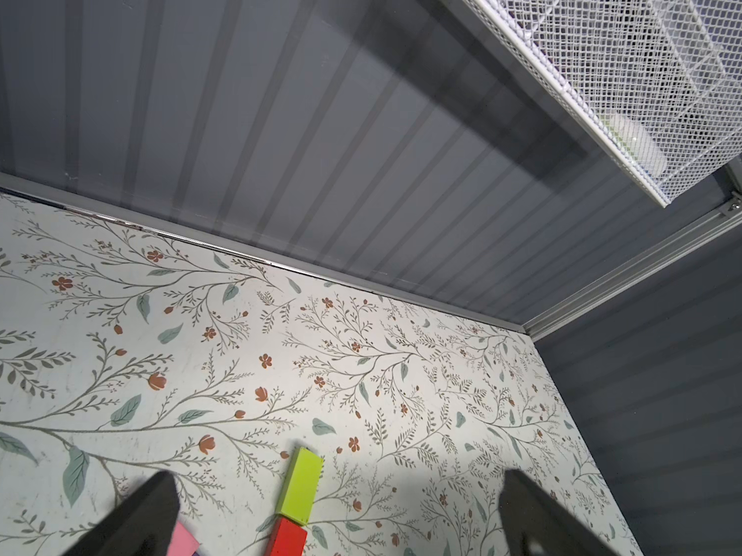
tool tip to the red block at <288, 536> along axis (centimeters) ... 11.3
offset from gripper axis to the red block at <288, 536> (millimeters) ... left by 42 / down by 224
